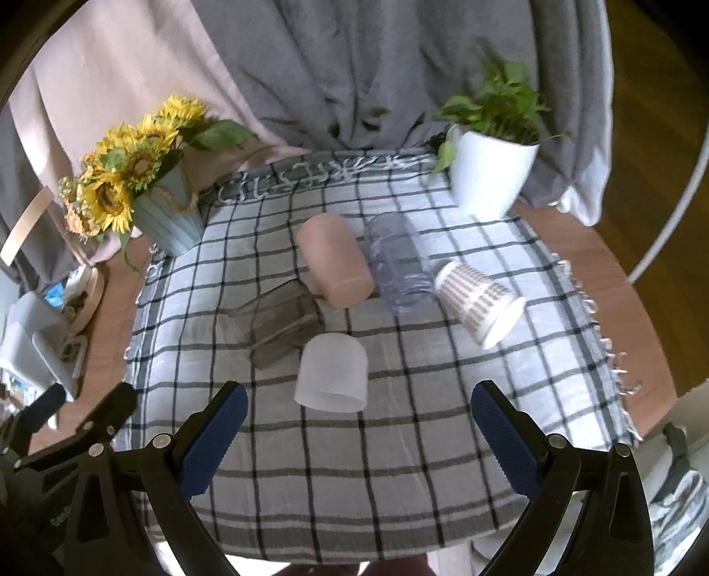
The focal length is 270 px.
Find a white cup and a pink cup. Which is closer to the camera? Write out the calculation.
White cup: at (331, 383), depth ≈ 22.8 cm
Pink cup: at (326, 239), depth ≈ 31.3 cm
Comparison: 22.8 < 31.3
Closer: white cup
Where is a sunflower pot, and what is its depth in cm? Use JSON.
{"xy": [166, 212], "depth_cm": 34.0}
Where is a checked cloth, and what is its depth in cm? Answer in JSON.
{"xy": [402, 476], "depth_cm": 22.4}
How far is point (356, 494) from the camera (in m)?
0.218
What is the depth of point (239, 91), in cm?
37.0
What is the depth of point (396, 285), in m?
0.280
